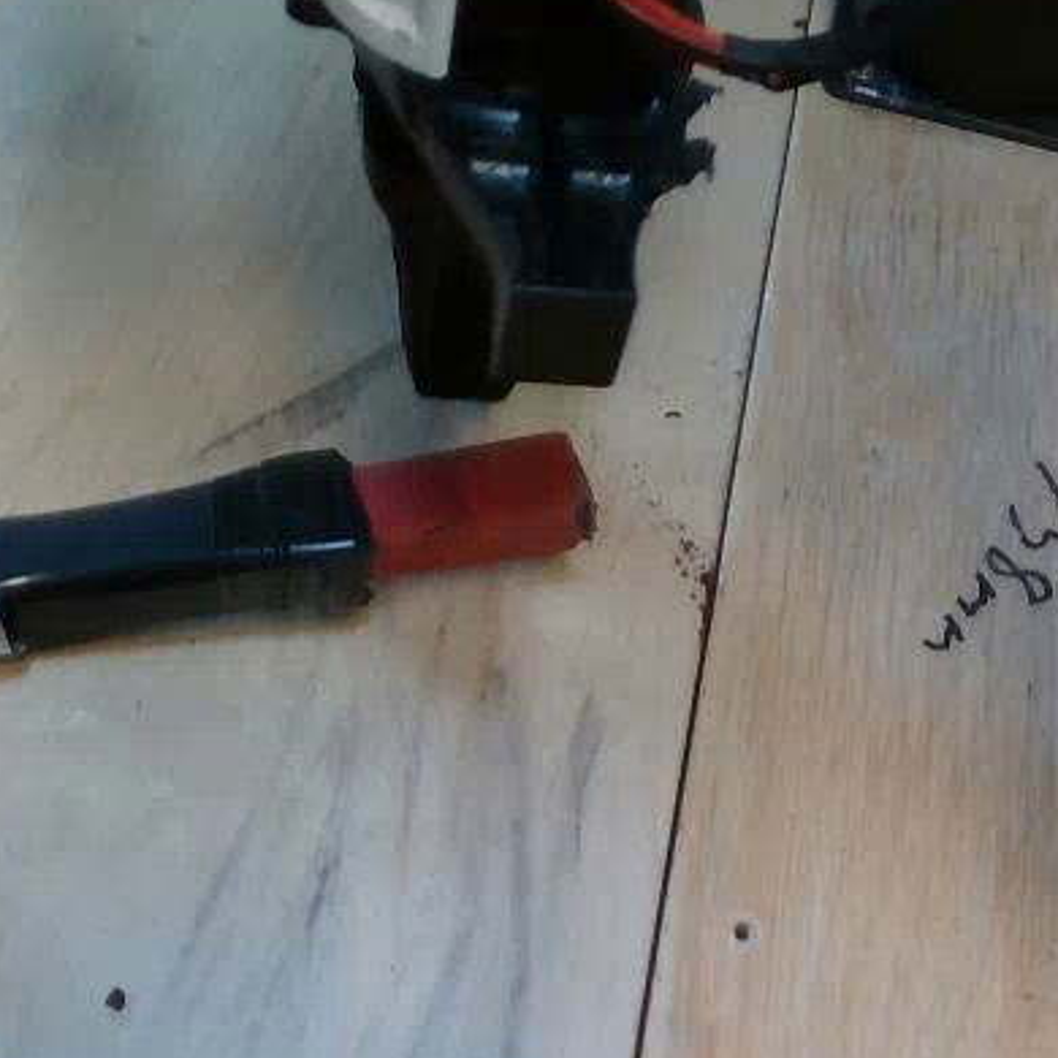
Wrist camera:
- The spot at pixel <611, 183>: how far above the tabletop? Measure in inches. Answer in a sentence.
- Measured up from the tabletop, the spot at pixel <611, 183> is at 4.5 in.
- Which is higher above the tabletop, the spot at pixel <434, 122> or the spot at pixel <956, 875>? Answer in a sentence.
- Of the spot at pixel <434, 122> and the spot at pixel <956, 875>, the spot at pixel <434, 122> is higher.
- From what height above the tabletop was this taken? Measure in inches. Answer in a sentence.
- The lens's height over the tabletop is 11.2 in.
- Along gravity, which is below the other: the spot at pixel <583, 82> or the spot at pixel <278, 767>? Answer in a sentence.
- The one that's lower is the spot at pixel <278, 767>.
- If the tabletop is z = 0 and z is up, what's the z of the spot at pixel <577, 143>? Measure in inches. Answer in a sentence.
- The spot at pixel <577, 143> is 4.5 in above the tabletop.
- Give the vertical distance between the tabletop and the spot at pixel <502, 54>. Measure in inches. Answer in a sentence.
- The spot at pixel <502, 54> is 4.8 in above the tabletop.
